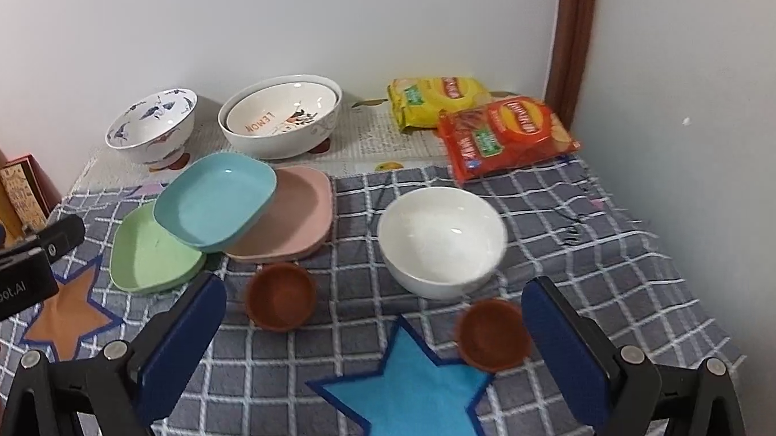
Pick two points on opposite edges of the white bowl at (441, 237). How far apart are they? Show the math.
Actual size: about 12.0 cm
Edge pixels: (379, 243), (506, 243)
Size in the image = 506 - 379 = 127 px
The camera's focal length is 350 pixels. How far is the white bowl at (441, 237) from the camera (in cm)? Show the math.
Depth = focal length * actual size / size in the image = 350 * 12.0 / 127 = 33.1 cm
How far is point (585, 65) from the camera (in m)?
0.576
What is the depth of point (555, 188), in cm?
43.7
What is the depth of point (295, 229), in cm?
40.8
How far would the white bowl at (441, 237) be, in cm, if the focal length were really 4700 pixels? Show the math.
Depth = focal length * actual size / size in the image = 4700 * 12.0 / 127 = 444.1 cm
